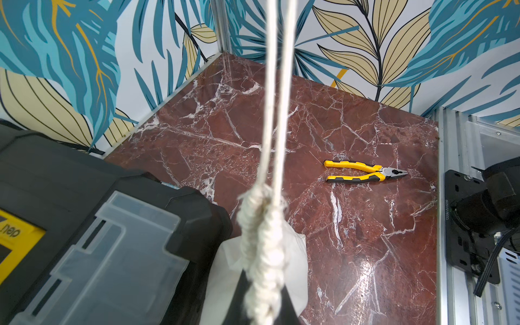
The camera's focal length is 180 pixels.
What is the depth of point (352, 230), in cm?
35.3
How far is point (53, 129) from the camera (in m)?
0.366
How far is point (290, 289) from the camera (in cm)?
17.0
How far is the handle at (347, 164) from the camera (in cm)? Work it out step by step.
True size ≈ 12.3 cm
Endpoints: (324, 162), (380, 169)
Size in pixels = √((380 − 324)² + (169 − 162)²) = 56 px
Depth = focal length × true size ÷ size in pixels = 180 × 12.3 ÷ 56 = 39.5 cm
